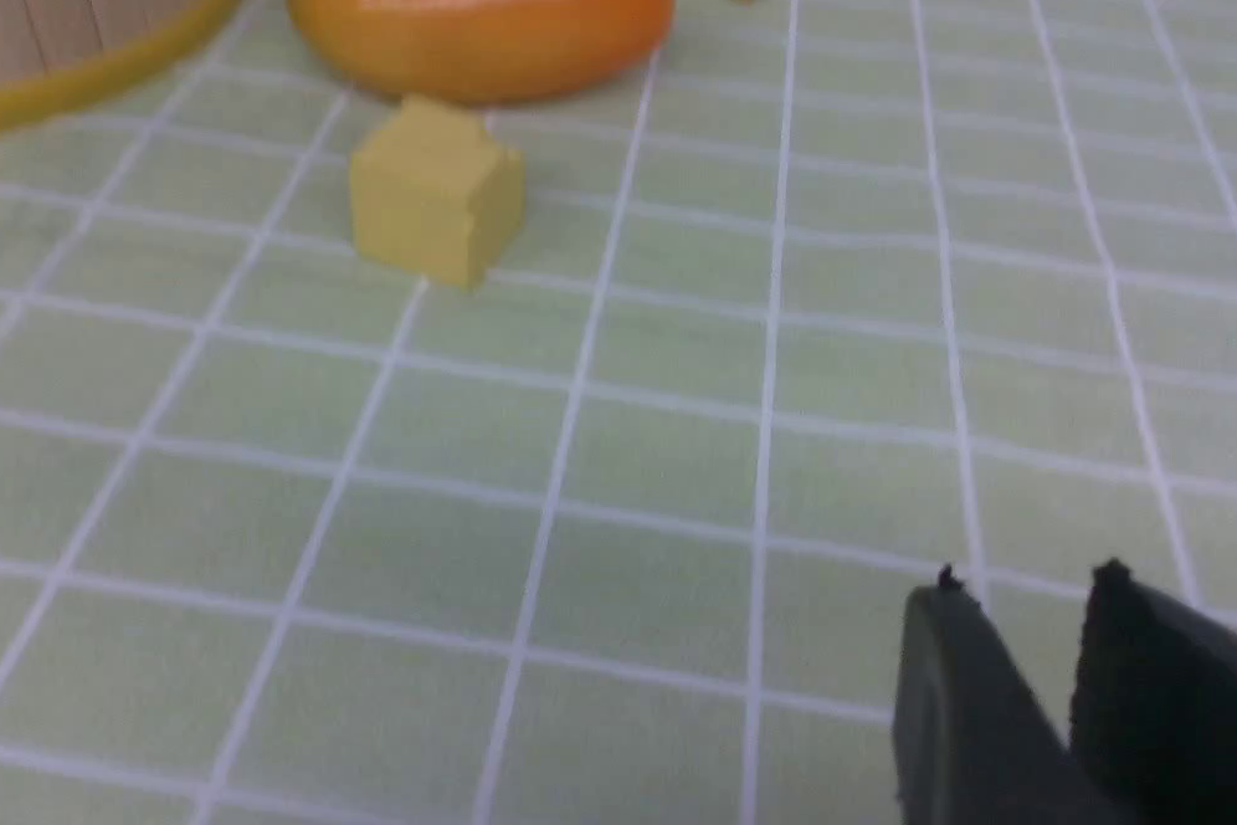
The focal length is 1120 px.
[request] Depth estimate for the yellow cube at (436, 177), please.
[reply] 28.7 centimeters
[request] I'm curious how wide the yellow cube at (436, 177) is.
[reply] 5.1 centimeters
